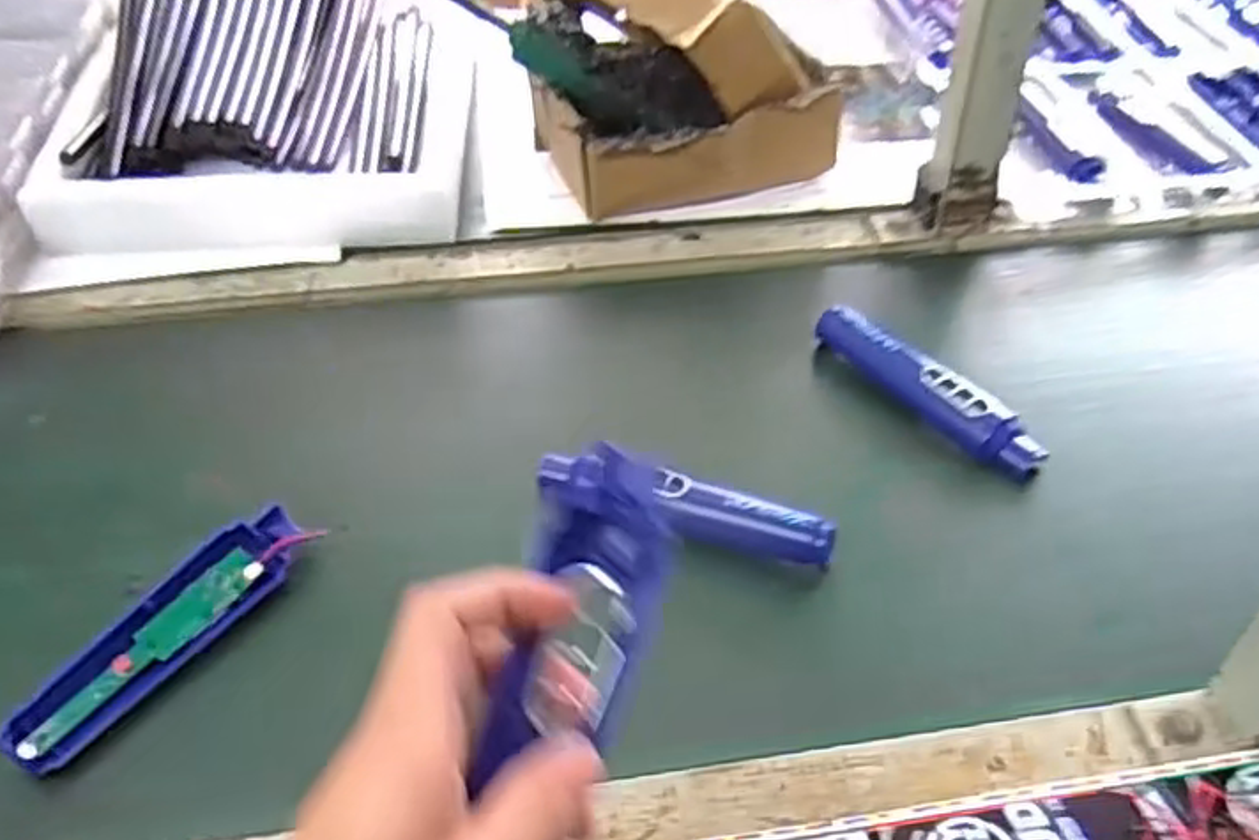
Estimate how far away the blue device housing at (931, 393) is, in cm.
66.7
